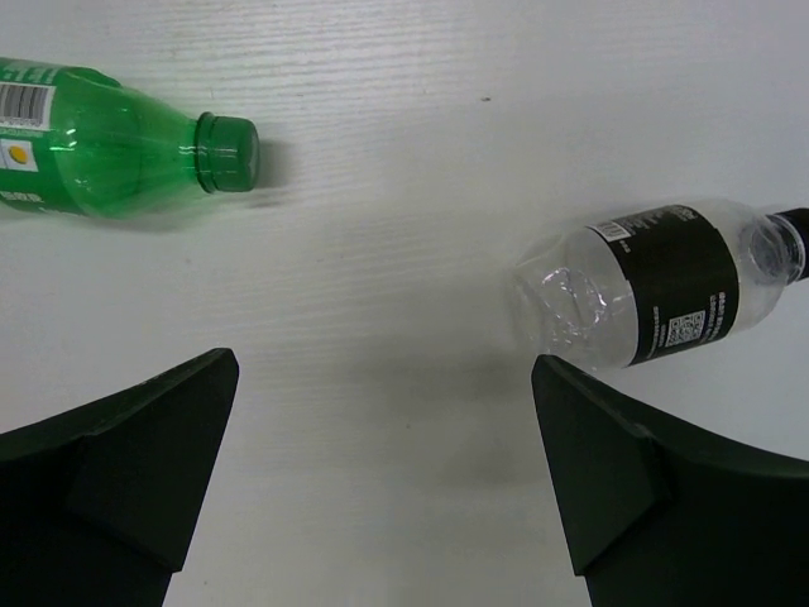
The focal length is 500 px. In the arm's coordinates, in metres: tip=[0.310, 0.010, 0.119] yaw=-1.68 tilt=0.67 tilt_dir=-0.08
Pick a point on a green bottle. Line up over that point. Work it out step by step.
Green bottle: pixel (91, 146)
Spot straight below the gripper: (398, 298)
Offset right in the image ≈ -0.111 m
Offset up in the image ≈ 0.067 m
Image right, in the arm's axes = (cos(yaw), sin(yaw)) = (cos(-1.68), sin(-1.68)) = (-0.109, -0.994)
Image up, in the arm's axes = (-sin(yaw), cos(yaw)) = (0.994, -0.109)
Move = offset right · image right + offset up · image up = -0.111 · (-0.109, -0.994) + 0.067 · (0.994, -0.109) = (0.079, 0.103) m
Goal = tip + move = (0.310, 0.010) + (0.079, 0.103) = (0.389, 0.113) m
Distance to move = √(0.079² + 0.103²) = 0.130 m
Already lined up (within 0.02 m)? 0.130 ≥ 0.02, so no
